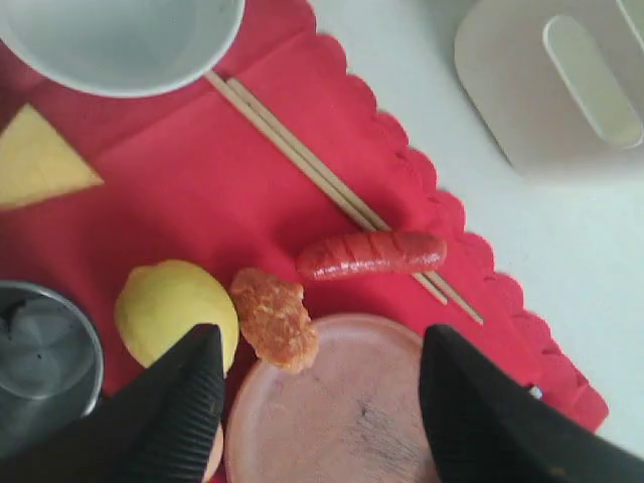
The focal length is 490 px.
From the lens, the plate near (342, 413) is about 31 cm away.
From the lens, point (497, 293) is about 35 cm away.
From the lens, point (509, 88) is about 32 cm away.
From the lens, point (147, 158) is about 30 cm away.
From the lens, point (487, 180) is about 36 cm away.
From the lens, point (16, 330) is about 27 cm away.
